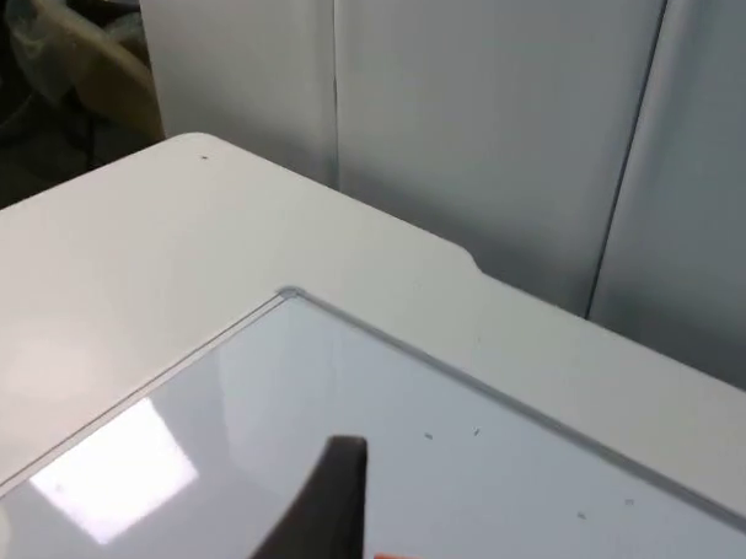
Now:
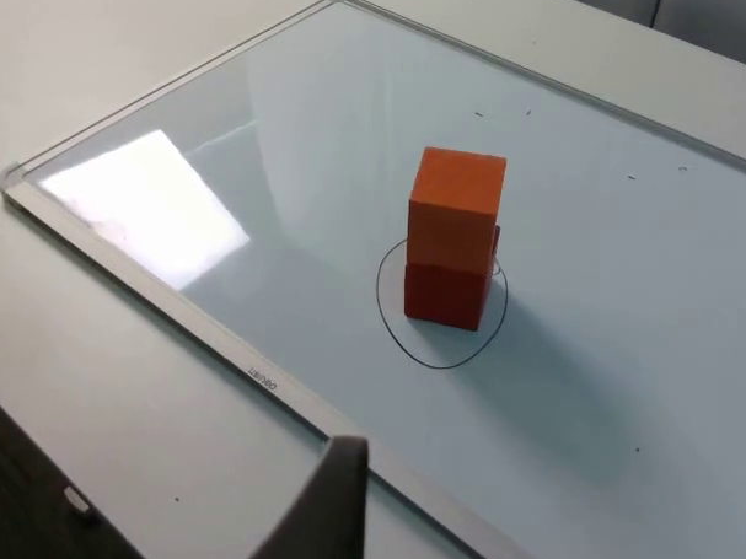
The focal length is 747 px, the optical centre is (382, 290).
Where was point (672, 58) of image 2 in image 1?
[610, 360]
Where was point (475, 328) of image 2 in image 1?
out of view
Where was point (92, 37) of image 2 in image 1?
[45, 344]
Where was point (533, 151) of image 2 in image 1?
[484, 483]
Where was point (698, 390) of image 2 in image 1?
out of view
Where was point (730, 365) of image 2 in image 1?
out of view
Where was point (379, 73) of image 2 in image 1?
[331, 384]
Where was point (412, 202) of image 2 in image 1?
out of view
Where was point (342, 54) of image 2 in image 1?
[295, 362]
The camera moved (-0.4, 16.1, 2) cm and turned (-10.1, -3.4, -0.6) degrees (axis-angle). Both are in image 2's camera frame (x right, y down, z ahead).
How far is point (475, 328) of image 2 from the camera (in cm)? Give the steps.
Match in image 1: out of view, so can't triangulate
Depth by eye: about 47.5 cm
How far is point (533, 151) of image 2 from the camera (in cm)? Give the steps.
Match in image 1: (484, 483)
Lens distortion: small
Without the rotation = (484, 483) rotated by (10.1, 3.4, 0.6) degrees = (525, 350)
Disparity in y = 350 - 151 = 199 px
Pixels from centre = 350 - 290 = 60 px
Depth = (focal length * move down - pixels from centre * move ahead) / disparity = (747 * 16.1 - 60 * 2) / 199 = (12026.7 - 120) / 199 = 11906.7 / 199 = 59.8 cm
